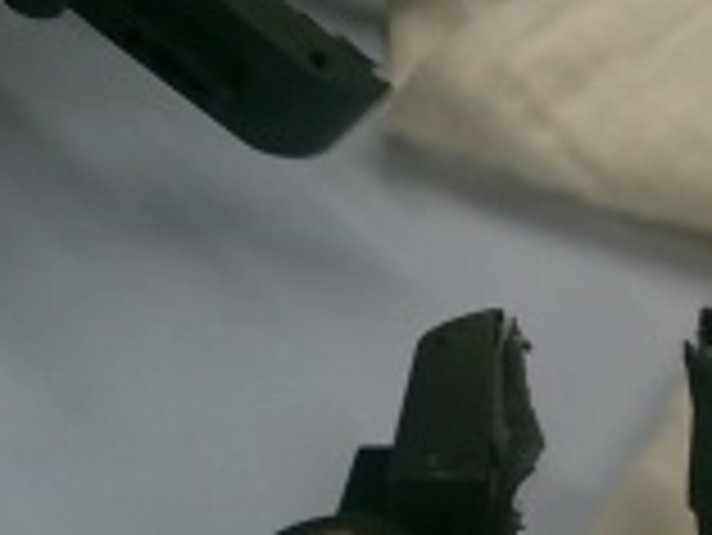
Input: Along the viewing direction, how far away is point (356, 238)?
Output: About 0.179 m.
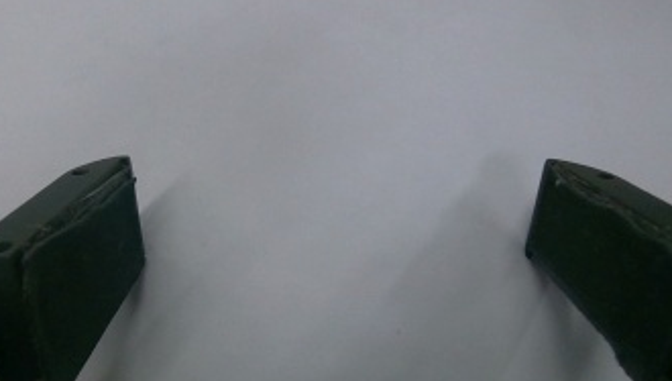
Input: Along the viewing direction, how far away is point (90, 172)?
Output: About 0.079 m.
